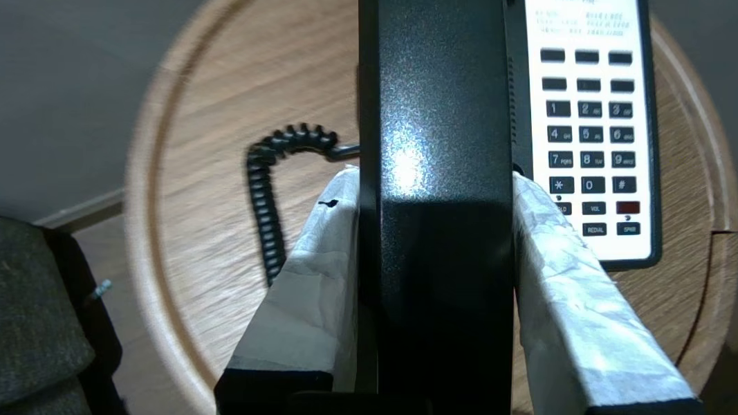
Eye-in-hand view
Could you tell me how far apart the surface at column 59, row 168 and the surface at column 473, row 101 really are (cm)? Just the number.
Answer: 69.0
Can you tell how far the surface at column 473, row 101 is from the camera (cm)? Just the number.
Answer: 11.5
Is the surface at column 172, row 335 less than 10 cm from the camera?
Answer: No.
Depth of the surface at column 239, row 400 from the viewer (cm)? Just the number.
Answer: 7.2
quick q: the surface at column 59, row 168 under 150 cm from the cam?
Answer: Yes.
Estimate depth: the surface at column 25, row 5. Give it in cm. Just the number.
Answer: 37.1
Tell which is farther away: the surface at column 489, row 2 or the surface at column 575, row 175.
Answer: surface at column 575, row 175
